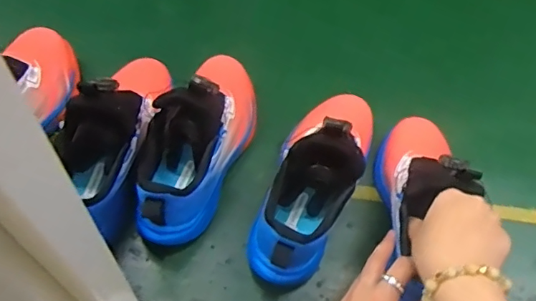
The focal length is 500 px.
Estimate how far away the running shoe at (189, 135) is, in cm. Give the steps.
Edge pixels: (234, 58), (143, 238)
Actual size across the view ≈ 20.6 cm
Size in the image = √((234 - 143)² + (238 - 58)²) = 202 px
Distance from the camera = focal length × actual size / size in the image = 500 × 20.6 / 202 = 51.0 cm
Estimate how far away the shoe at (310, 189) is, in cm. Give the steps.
Edge pixels: (354, 94), (264, 281)
Actual size across the view ≈ 20.8 cm
Size in the image = √((354 - 264)² + (281 - 94)²) = 208 px
Distance from the camera = focal length × actual size / size in the image = 500 × 20.8 / 208 = 50.0 cm
